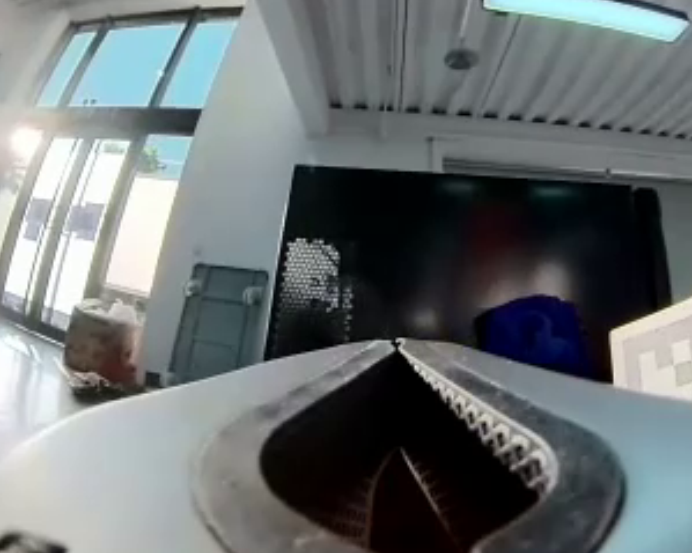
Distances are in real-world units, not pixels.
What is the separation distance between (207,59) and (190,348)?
11.543 ft

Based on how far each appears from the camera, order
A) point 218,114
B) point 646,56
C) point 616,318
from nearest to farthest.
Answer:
point 616,318, point 646,56, point 218,114

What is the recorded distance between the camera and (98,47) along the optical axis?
13.764ft

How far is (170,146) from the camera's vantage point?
3.685 m

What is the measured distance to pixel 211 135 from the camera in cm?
319.7

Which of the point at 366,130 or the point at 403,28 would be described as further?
the point at 366,130

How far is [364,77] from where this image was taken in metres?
2.511

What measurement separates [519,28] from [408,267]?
7.801 feet

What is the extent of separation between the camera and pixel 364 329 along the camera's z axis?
0.986 ft

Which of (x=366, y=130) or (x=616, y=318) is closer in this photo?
(x=616, y=318)

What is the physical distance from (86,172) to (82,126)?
2.307ft

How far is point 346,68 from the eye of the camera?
2.431 metres

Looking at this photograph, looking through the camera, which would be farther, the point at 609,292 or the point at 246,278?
the point at 246,278

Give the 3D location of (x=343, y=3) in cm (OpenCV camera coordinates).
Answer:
(-6.3, -168.7, 175.7)

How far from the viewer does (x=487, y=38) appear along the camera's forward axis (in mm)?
1859

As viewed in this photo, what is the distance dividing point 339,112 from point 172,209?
5.964 feet

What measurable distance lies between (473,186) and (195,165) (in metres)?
3.400

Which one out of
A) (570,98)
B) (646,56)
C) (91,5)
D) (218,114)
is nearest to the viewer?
(646,56)

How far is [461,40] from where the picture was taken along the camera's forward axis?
161.4 cm

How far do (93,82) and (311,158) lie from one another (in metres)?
3.887

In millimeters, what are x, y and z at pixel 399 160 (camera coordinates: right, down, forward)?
(468, -1023, 2976)

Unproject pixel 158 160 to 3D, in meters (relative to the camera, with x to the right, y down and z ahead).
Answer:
(-2.178, -1.206, 3.681)

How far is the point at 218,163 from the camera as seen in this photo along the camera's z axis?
3.145 meters
